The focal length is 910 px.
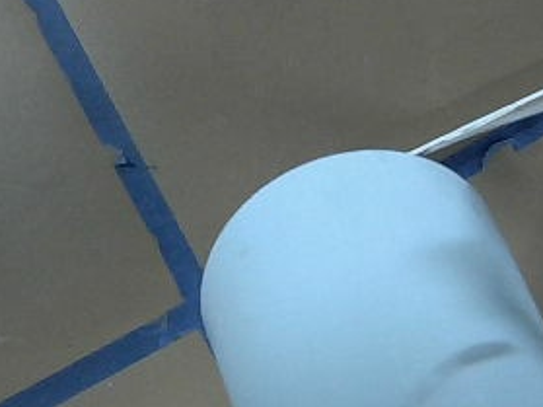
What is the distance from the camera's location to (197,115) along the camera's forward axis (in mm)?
311

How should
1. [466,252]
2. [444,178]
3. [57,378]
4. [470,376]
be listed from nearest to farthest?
[470,376] < [466,252] < [444,178] < [57,378]

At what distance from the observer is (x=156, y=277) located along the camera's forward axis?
0.309 m

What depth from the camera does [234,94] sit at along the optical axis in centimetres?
31.1

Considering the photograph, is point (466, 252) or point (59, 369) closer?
point (466, 252)

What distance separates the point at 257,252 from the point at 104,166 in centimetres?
12.6

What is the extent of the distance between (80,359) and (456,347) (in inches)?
7.01

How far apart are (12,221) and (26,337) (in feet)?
0.131

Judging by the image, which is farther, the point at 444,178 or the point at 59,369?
the point at 59,369

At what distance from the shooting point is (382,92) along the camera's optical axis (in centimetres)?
31.2

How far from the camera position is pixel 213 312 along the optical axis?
21.2 cm

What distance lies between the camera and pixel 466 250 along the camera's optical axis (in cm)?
18.4

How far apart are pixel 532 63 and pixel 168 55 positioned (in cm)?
12.6

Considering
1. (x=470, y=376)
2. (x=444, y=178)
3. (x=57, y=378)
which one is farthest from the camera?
(x=57, y=378)

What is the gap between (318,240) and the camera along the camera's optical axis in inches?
7.43

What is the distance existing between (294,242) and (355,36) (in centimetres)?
13.9

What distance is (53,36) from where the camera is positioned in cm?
31.0

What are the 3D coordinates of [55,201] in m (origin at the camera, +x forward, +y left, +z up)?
(0.309, 0.074, 0.001)

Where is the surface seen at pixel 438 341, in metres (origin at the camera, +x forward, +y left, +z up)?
(0.162, -0.030, -0.025)

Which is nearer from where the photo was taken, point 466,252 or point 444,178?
point 466,252

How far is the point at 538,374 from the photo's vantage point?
6.31 inches

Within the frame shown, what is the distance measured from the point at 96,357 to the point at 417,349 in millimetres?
171

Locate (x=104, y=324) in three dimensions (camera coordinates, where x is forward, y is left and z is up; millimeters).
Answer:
(308, 57, -41)
